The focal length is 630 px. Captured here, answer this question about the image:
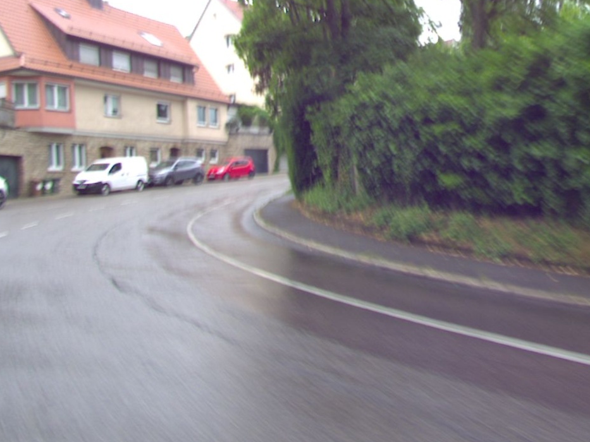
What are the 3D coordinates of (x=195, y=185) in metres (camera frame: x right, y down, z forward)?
(-6.57, -2.39, 43.19)

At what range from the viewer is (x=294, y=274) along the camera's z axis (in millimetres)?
20636

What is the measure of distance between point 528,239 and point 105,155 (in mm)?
33659

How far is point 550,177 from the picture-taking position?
32.0 feet

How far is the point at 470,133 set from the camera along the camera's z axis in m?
11.4

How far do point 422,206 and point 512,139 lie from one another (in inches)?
136

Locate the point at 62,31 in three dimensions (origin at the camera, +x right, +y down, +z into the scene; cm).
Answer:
(-1308, -1054, 3683)

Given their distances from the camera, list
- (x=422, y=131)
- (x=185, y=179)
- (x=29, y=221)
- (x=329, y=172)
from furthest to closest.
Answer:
1. (x=185, y=179)
2. (x=29, y=221)
3. (x=329, y=172)
4. (x=422, y=131)

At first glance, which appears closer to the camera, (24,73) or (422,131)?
(422,131)

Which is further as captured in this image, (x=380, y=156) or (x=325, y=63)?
(x=325, y=63)

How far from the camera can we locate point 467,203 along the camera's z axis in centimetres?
1210

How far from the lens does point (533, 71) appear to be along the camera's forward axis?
32.2 feet

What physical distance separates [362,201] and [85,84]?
27107 millimetres

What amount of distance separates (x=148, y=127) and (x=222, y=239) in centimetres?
2898

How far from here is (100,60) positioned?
3905cm

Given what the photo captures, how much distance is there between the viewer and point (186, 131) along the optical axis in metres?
44.4

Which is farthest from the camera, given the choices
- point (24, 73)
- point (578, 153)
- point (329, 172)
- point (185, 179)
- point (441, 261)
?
point (185, 179)

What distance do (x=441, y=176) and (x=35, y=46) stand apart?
3008 centimetres

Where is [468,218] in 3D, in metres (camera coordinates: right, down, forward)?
(3.17, -0.04, 11.27)

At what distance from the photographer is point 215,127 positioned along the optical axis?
47.4 m

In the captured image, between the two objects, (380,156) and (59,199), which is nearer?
(380,156)

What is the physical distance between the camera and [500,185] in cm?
1066

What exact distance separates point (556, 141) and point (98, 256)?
8630 mm
